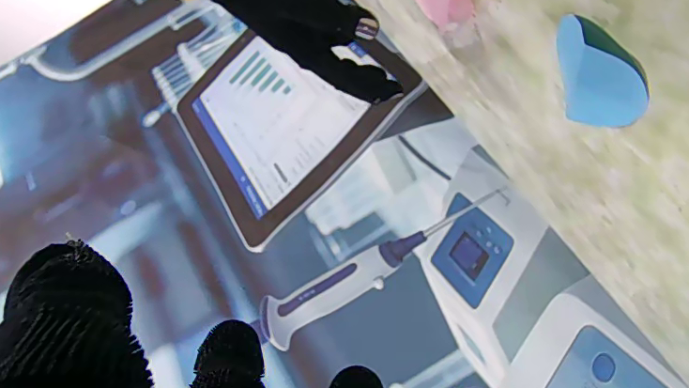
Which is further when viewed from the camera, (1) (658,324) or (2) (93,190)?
(2) (93,190)

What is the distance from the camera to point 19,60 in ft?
3.540

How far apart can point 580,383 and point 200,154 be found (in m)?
0.651

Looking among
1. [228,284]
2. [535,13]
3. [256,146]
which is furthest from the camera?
[256,146]

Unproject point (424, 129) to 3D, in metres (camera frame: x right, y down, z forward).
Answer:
(0.116, -0.093, 0.762)

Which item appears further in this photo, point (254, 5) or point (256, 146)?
point (256, 146)

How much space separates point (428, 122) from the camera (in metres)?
0.766

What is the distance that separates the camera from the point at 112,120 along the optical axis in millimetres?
949

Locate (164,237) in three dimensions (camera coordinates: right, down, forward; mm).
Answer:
(-283, 68, 796)

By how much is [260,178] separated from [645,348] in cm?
55.9

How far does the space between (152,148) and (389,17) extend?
46.6cm

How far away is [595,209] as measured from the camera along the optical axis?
1.465 ft

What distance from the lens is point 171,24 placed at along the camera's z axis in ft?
3.415

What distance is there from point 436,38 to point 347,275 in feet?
1.023

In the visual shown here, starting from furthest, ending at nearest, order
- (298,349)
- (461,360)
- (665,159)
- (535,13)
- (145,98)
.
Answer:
1. (145,98)
2. (298,349)
3. (461,360)
4. (535,13)
5. (665,159)

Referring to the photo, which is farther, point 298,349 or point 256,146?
point 256,146

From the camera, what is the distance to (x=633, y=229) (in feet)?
1.332

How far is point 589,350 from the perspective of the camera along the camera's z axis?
1.857 feet

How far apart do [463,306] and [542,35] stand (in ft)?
1.181

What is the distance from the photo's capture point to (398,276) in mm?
663

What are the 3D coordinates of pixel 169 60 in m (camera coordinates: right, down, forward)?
(-0.335, -0.253, 0.996)

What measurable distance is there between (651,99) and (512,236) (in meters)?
0.376

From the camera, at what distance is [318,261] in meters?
0.704
